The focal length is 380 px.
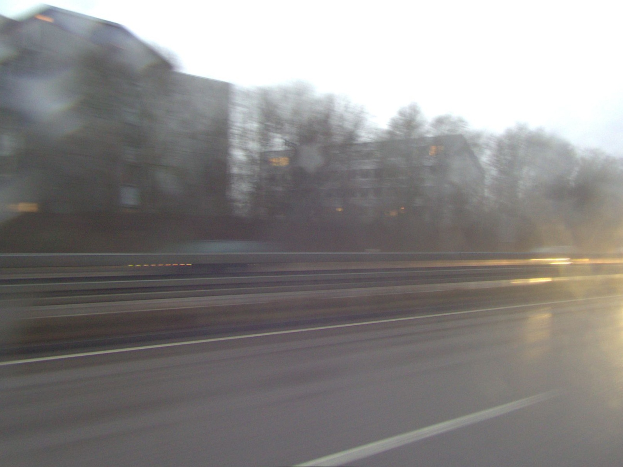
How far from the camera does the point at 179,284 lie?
6.63 meters

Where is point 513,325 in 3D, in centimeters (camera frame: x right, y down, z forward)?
(365, 159, 685)

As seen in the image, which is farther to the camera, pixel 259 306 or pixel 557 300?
pixel 557 300

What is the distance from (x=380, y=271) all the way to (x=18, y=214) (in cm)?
2588

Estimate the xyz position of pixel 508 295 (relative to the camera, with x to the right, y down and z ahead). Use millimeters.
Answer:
(5267, 1589, 10117)

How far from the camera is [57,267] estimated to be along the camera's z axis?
600cm

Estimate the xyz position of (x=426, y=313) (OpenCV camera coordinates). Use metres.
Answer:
(2.41, 1.62, 7.99)

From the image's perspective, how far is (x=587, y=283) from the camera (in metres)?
12.5

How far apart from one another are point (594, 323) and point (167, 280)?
7681mm

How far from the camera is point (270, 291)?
7.72m

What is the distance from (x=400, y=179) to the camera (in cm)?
3350

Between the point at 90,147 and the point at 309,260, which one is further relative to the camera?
the point at 90,147

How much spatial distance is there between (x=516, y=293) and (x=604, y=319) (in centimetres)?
307

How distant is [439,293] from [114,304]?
25.5 feet

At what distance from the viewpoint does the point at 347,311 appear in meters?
7.86

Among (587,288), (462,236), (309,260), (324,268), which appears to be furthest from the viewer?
(462,236)

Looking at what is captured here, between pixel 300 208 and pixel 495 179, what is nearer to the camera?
pixel 300 208

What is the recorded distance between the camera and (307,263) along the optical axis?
8.22 metres

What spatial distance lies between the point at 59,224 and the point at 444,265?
841 inches

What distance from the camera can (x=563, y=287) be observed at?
11606mm

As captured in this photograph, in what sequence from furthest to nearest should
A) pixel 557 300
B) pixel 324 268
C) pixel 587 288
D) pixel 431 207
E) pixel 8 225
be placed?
pixel 431 207, pixel 8 225, pixel 587 288, pixel 557 300, pixel 324 268

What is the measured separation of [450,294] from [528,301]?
6.40 feet

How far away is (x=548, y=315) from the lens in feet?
25.0
